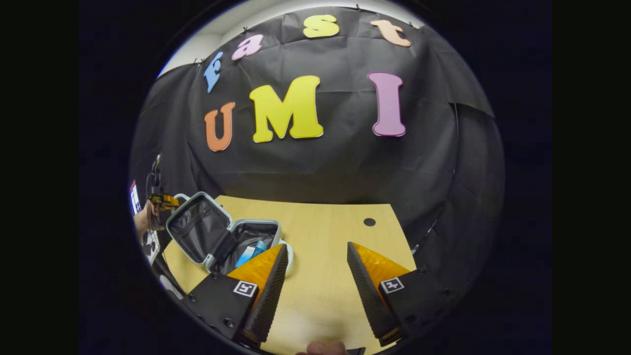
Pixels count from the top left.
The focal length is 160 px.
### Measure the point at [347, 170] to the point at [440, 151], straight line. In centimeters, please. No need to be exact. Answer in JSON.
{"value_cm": 53}

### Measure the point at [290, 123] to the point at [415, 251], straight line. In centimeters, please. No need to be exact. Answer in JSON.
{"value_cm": 136}

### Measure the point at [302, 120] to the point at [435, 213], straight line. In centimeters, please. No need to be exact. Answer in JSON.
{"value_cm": 100}

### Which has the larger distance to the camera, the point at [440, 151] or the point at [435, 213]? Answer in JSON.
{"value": "point at [435, 213]"}

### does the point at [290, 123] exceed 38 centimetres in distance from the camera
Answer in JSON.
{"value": true}

